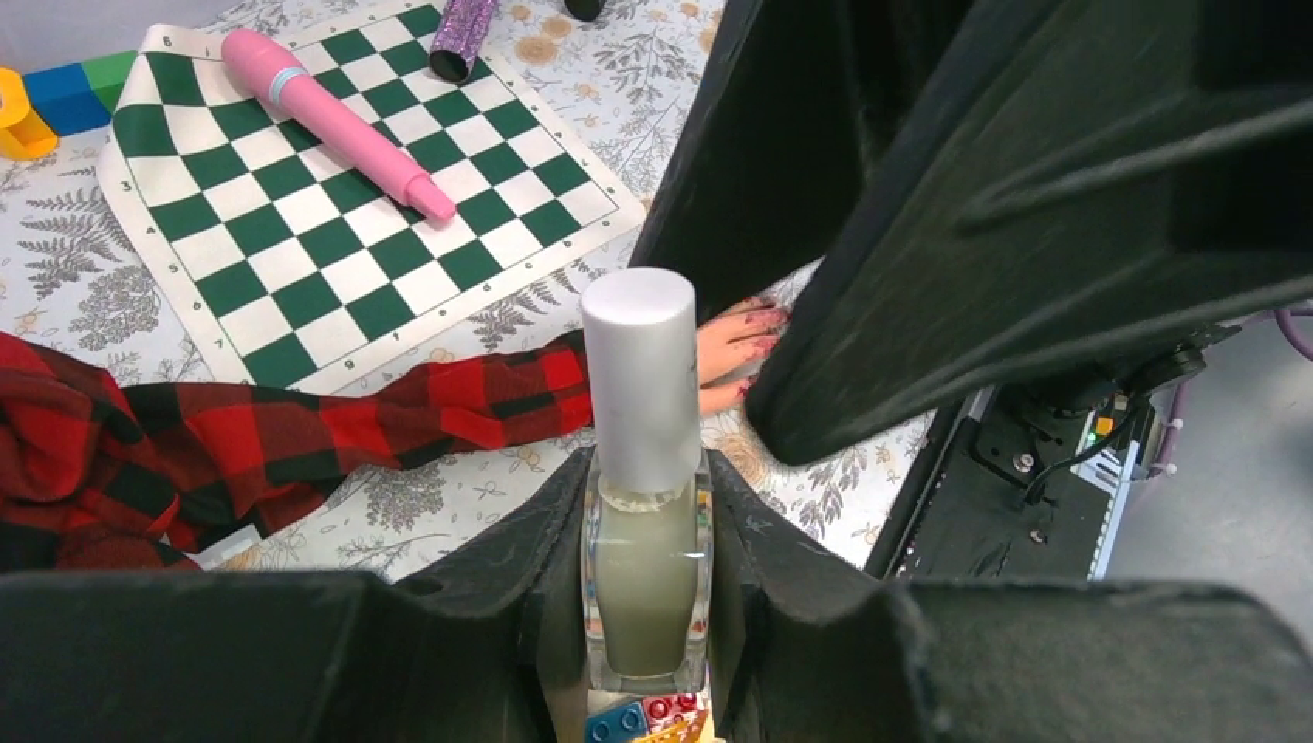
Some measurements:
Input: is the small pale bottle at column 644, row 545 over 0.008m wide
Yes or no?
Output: Yes
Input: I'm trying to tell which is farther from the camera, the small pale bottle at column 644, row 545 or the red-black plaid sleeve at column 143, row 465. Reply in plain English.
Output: The red-black plaid sleeve is more distant.
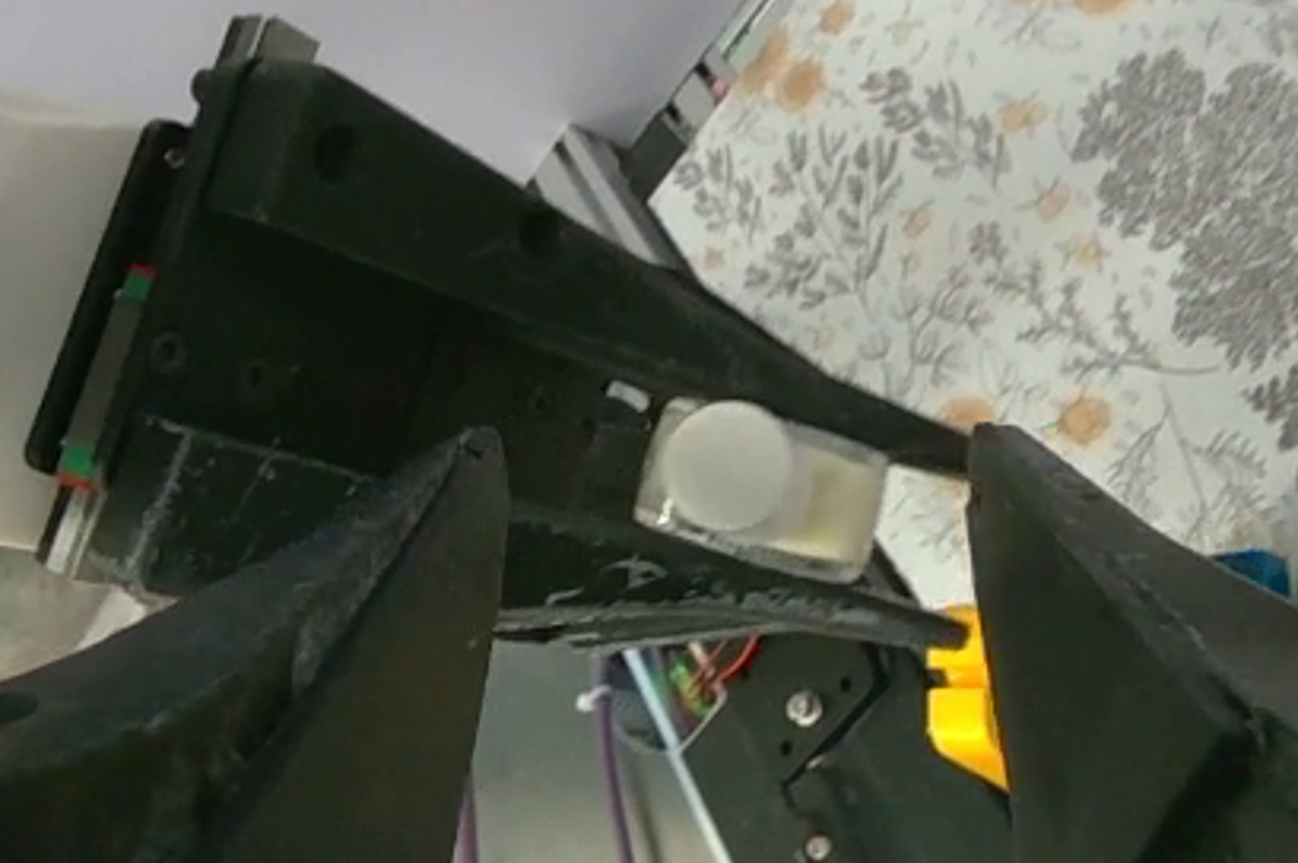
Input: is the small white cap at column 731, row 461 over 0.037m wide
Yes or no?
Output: No
